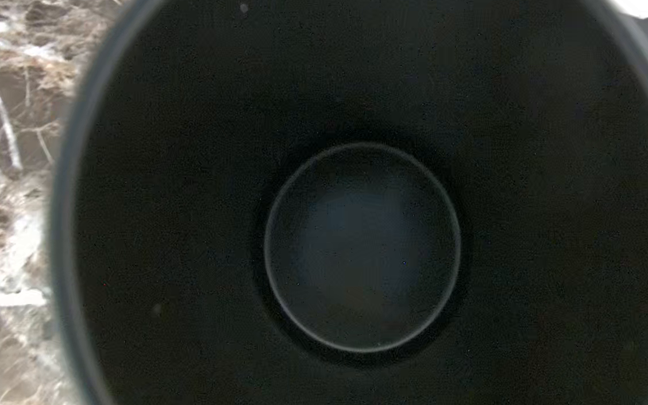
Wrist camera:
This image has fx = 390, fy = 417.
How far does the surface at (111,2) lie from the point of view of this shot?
approximately 21.5 cm
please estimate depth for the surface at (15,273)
approximately 19.1 cm
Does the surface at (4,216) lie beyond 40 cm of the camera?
no
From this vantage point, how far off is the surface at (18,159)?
approximately 20.2 cm
